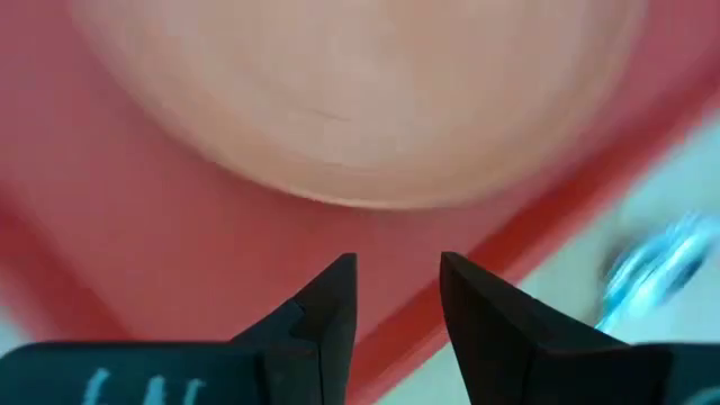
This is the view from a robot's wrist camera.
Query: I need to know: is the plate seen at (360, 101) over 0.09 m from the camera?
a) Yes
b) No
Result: a
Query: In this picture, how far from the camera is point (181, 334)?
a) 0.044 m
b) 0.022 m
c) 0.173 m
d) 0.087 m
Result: c
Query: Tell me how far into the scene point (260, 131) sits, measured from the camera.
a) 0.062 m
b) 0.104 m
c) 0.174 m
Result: c
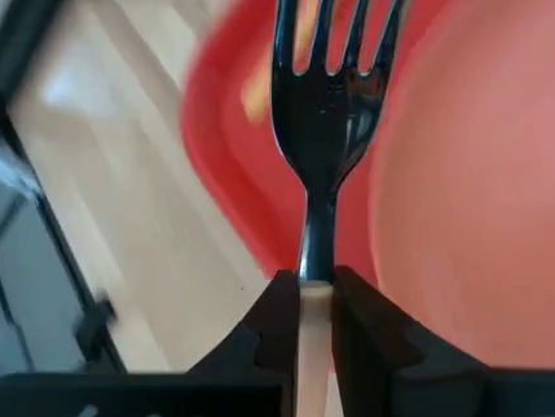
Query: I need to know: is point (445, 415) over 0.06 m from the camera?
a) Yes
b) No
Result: b
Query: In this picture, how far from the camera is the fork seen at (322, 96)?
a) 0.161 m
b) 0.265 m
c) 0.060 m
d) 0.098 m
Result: d
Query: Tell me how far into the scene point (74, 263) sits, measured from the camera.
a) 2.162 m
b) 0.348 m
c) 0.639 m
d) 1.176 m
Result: b
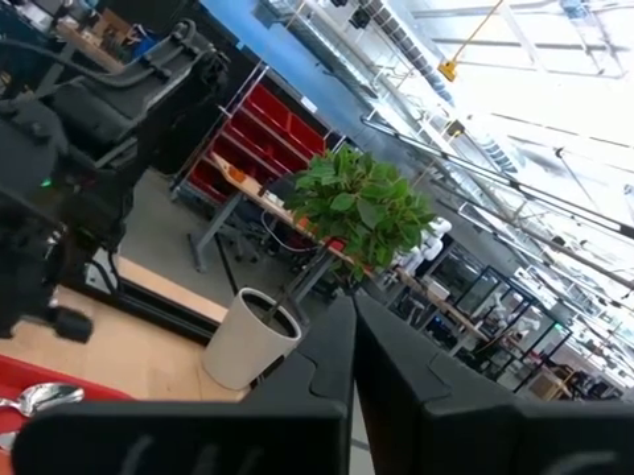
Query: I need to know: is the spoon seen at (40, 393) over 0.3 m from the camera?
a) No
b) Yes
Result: b
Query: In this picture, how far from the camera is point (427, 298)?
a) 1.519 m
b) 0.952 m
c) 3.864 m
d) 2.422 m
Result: c
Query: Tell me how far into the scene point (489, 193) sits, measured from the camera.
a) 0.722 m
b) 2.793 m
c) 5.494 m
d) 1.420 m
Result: c
